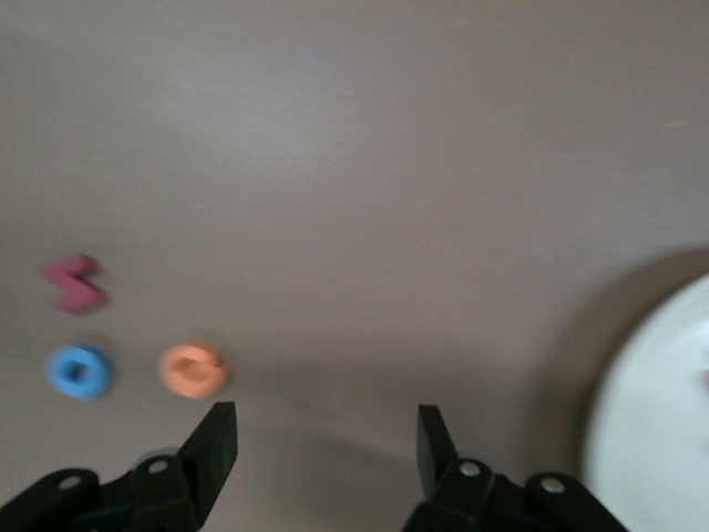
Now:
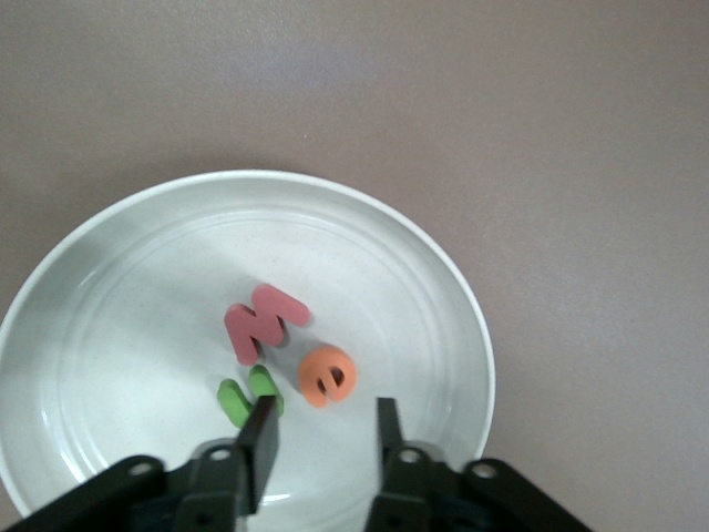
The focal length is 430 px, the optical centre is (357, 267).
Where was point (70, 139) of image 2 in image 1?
[550, 290]
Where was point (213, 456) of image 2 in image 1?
on the gripper
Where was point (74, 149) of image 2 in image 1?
[555, 296]
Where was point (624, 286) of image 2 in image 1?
out of view
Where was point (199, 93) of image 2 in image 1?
[630, 221]
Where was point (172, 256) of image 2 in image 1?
[659, 351]
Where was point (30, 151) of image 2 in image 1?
[526, 310]
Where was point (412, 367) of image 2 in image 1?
out of view
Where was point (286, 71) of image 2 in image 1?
[688, 179]
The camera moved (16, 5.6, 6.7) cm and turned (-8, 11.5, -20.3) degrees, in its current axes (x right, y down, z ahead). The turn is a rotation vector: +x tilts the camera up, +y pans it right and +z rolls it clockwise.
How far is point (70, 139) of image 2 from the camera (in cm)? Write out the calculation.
In image 1: (550, 290)
Lens distortion: small
With the camera's turn undone = (550, 290) rotated by (8, -11.5, 20.3) degrees = (446, 278)
Parallax in x = 446 - 70 = 376 px
Pixels from centre = 446 - 357 = 89 px
Depth = (focal length * move right - pixels from centre * move ahead) / parallax = (430 * 16 - 89 * 6.7) / 376 = (6880 - 596.3) / 376 = 6283.7 / 376 = 16.7 cm
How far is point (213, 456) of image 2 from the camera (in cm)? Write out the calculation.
In image 1: it moves with the camera, so can't triangulate
Estimated depth ~ 11.6 cm
